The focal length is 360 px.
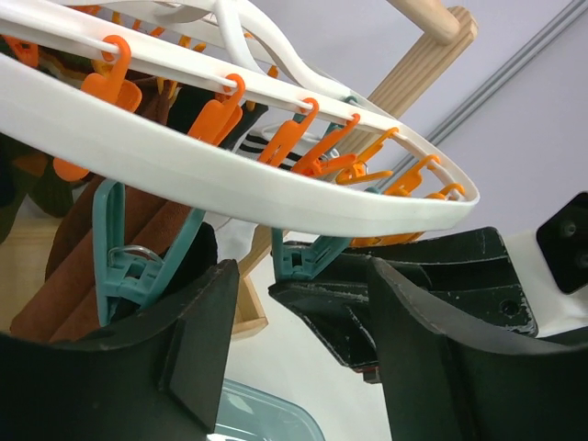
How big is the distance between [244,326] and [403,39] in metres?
0.604

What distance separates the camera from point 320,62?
2.071 feet

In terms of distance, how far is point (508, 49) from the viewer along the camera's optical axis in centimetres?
83.5

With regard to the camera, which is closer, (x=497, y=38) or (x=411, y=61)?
(x=411, y=61)

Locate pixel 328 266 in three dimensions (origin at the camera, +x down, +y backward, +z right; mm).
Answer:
(23, -177, 15)

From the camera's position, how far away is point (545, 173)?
817 millimetres

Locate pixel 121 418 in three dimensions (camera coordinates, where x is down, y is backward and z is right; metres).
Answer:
(0.034, -0.062, -0.031)

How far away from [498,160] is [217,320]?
3.143ft

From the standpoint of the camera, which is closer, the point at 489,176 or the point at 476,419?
the point at 476,419

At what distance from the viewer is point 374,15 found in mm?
595

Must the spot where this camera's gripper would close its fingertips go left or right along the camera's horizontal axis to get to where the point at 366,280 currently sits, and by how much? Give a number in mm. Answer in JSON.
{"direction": "right", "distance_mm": 33}

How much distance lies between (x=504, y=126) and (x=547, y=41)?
202mm

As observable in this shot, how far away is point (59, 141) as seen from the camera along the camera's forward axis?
8.3cm

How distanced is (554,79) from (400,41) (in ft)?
1.409

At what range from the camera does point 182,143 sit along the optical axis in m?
0.086

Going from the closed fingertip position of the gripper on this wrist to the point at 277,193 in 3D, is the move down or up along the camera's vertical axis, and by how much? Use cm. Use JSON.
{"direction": "up", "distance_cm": 2.7}

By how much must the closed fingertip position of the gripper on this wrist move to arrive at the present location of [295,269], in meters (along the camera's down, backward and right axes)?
(0.004, -0.018, -0.002)

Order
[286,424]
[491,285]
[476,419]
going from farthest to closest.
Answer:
[286,424]
[491,285]
[476,419]

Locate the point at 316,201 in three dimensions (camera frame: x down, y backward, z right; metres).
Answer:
(-0.006, -0.104, 0.005)

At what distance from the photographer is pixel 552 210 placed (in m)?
0.801

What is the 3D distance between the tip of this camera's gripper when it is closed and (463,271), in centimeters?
9.4

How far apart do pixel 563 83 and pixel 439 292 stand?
35.29 inches

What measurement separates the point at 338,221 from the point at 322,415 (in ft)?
2.176

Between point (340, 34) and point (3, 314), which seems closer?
point (3, 314)

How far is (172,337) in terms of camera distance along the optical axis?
0.258 feet

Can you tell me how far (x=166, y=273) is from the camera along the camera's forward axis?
128mm

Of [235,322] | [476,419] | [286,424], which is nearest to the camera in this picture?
[476,419]
